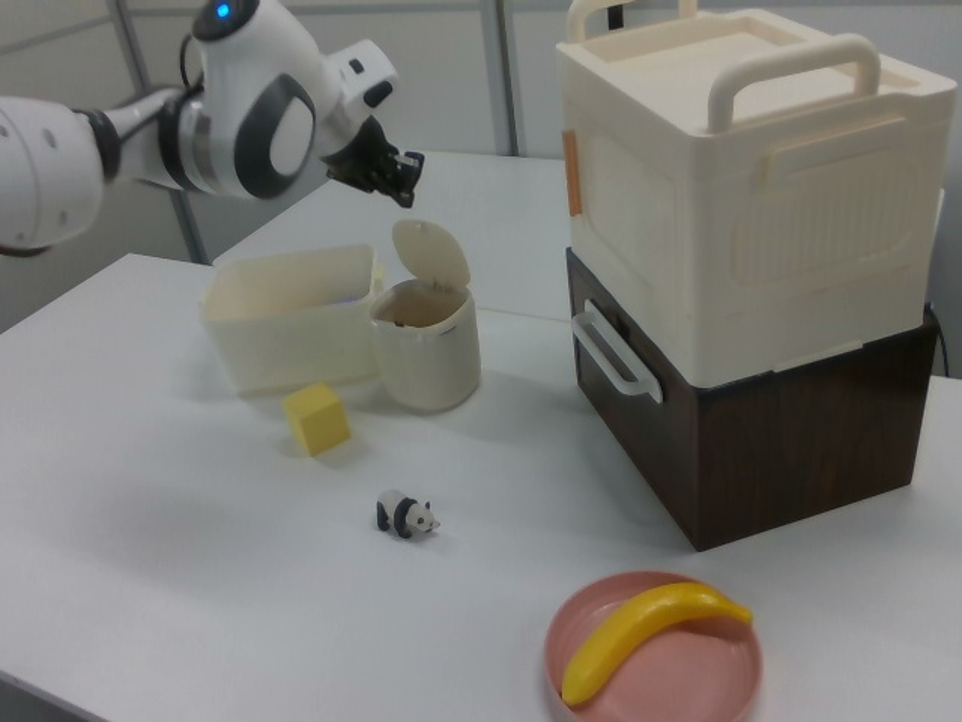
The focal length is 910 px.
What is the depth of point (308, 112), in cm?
84.9
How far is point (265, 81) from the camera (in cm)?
81.7
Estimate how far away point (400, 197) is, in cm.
109.6
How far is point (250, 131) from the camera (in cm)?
80.7
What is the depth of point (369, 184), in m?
1.061
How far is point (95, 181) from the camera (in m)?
0.658
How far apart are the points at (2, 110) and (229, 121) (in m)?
0.219
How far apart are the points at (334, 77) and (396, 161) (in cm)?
13.8
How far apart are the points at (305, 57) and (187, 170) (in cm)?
15.2
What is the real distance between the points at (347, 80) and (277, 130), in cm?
13.7
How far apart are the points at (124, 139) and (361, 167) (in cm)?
25.3
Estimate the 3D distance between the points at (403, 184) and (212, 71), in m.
0.292
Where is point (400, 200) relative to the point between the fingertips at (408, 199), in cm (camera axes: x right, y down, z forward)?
-0.8, 0.5, -1.8
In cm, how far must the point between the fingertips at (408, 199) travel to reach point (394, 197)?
2.8
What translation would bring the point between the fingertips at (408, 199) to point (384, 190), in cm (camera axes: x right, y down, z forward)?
-2.5, -0.3, -4.2
